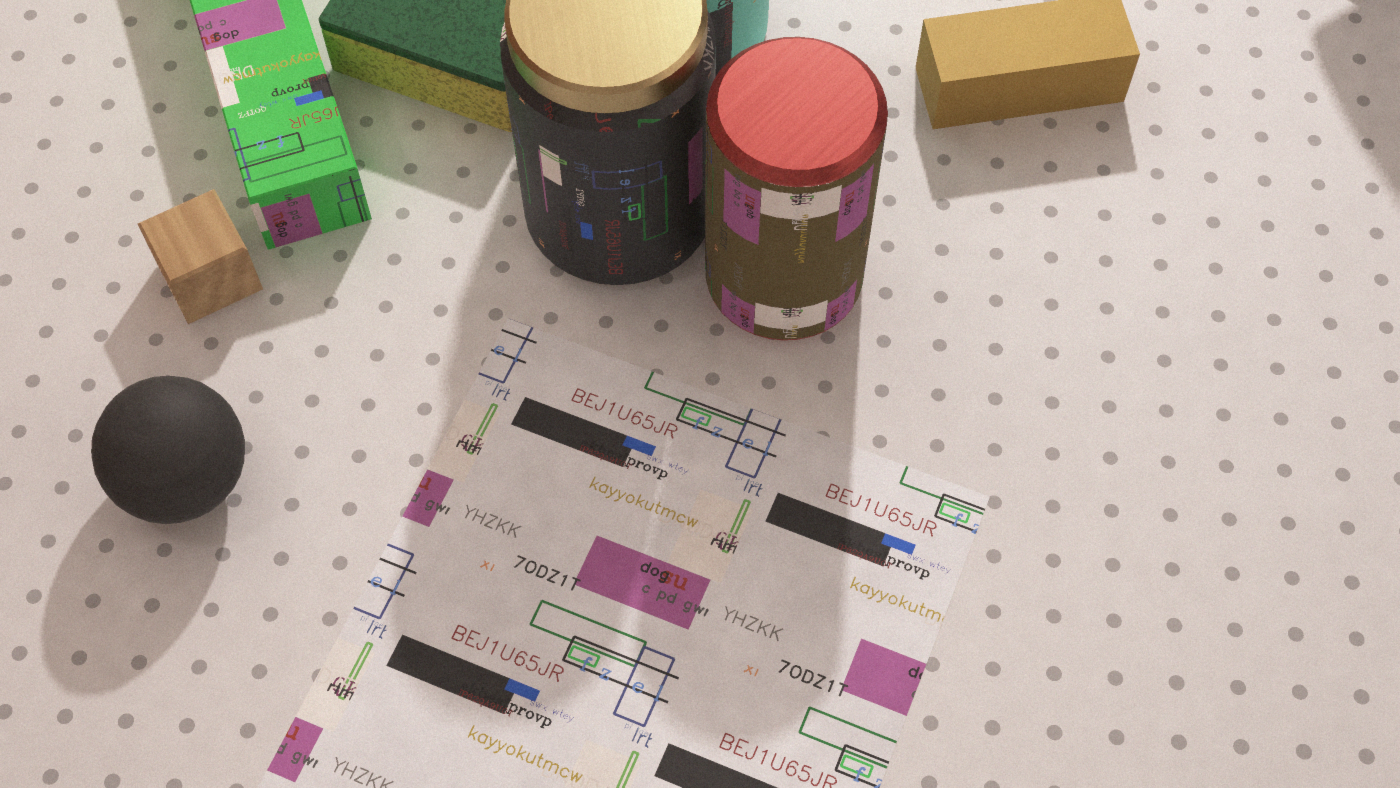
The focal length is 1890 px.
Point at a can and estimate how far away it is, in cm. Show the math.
Position in the image: (791, 185)
Edges: (706, 187), (876, 189)
Size in pixels = √((876 - 706)² + (189 - 187)²) = 170 px
Actual size ≈ 6.3 cm
Distance = focal length · actual size / size in pixels = 1890 · 6.3 / 170 = 70.0 cm
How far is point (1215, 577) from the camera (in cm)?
72.8
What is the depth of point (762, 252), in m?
0.714
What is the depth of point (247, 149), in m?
0.771
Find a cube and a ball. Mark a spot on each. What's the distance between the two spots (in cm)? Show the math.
Cube: at (201, 256), depth ≈ 75.5 cm
Ball: at (168, 449), depth ≈ 69.4 cm
Gap across the image ≈ 7.6 cm
Depth gap = 75.5 - 69.4 = 6.1 cm
Straight-line distance = √(gap across the image² + depth gap²) = √(7.6² + 6.1²) = 9.7 cm
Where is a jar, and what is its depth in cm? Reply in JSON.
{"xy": [610, 130], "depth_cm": 68.4}
